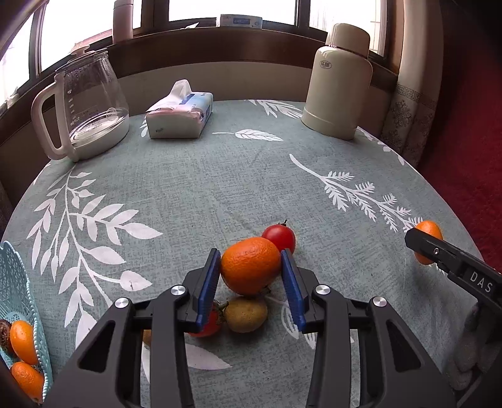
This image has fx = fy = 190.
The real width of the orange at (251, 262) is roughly 37 millimetres.
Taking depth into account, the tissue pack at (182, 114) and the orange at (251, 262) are 253 millimetres apart.
